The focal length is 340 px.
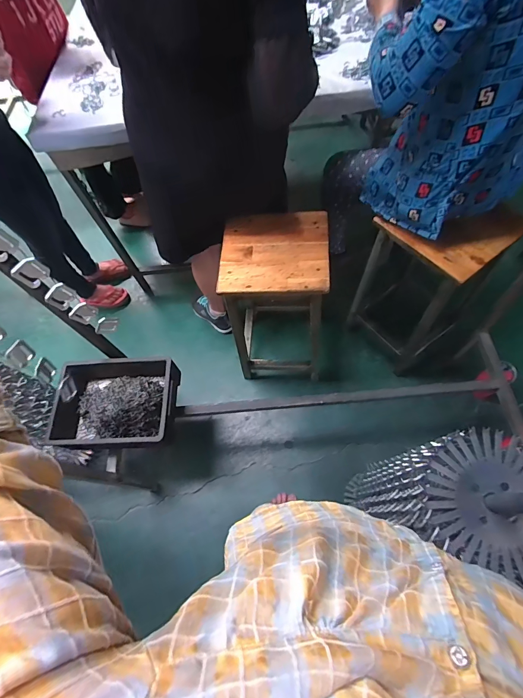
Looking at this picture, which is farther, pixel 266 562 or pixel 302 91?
pixel 302 91

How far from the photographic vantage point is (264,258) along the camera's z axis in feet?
3.102

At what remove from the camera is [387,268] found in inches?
53.71

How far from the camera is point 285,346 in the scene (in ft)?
5.196

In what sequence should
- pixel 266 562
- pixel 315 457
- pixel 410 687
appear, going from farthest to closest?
pixel 315 457 > pixel 266 562 > pixel 410 687

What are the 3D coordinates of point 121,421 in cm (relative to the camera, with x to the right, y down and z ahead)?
(-39.3, 20.3, 96.4)

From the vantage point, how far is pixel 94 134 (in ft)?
3.364

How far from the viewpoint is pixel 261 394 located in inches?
56.51

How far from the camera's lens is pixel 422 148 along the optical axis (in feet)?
2.469

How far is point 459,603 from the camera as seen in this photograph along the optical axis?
0.234 m

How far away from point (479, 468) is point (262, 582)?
0.462 metres

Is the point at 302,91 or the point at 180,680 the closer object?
the point at 180,680

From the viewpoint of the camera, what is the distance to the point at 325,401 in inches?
41.10

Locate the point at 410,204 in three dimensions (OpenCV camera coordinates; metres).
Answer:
(0.364, -0.353, 0.838)

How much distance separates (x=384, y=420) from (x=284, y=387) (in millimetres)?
403

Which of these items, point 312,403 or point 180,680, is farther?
point 312,403

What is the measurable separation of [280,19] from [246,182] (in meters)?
0.348

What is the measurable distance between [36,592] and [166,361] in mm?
897

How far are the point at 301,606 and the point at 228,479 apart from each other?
1.162 metres

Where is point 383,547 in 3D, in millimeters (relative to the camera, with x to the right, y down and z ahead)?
(107, 174, 301)

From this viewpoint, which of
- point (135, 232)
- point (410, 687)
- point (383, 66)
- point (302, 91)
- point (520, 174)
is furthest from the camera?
point (135, 232)

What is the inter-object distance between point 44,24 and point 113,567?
183.3cm

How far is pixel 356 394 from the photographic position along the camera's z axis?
101.0 cm
